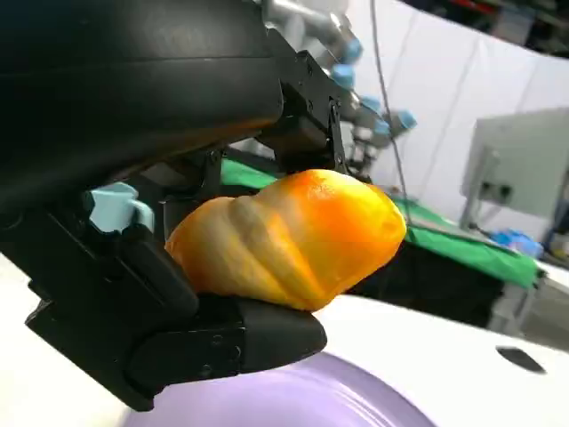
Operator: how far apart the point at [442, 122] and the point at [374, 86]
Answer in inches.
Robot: 17.5
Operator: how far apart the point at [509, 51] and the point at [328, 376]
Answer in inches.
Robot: 91.6
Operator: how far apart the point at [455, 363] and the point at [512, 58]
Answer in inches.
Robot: 85.5
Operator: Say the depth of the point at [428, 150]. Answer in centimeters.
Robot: 200.8
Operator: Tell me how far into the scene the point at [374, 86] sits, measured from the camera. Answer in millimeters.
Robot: 1935
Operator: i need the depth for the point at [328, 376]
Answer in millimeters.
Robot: 275
